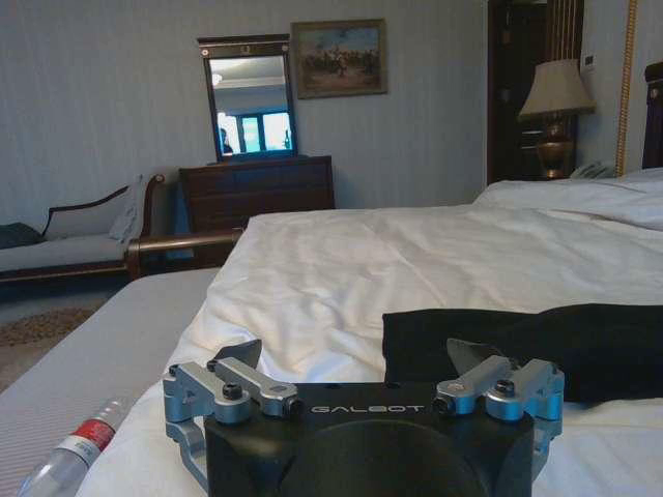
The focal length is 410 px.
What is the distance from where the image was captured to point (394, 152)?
376.4 centimetres

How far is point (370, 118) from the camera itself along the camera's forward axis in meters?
3.666

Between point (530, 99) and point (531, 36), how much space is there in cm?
129.3

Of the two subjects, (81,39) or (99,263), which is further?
(81,39)

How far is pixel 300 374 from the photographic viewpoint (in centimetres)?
46.3

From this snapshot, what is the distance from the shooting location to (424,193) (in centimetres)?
388.8

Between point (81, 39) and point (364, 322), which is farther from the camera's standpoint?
point (81, 39)

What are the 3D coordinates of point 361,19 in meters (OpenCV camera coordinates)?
(0.238, -2.006, 3.468)

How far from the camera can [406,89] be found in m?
3.655

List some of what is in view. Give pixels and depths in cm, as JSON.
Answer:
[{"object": "clothes", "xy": [540, 346], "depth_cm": 40.6}]

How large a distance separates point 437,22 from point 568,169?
1.854 m

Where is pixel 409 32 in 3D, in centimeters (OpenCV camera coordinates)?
(66.8, -193.6, 355.1)

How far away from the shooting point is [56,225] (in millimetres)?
3370

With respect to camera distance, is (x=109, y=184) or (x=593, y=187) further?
(x=109, y=184)

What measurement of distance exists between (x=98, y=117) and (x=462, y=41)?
10.475ft

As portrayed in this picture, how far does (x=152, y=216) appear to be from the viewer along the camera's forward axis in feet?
9.545

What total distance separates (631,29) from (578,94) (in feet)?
1.253

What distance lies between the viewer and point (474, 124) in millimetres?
3812
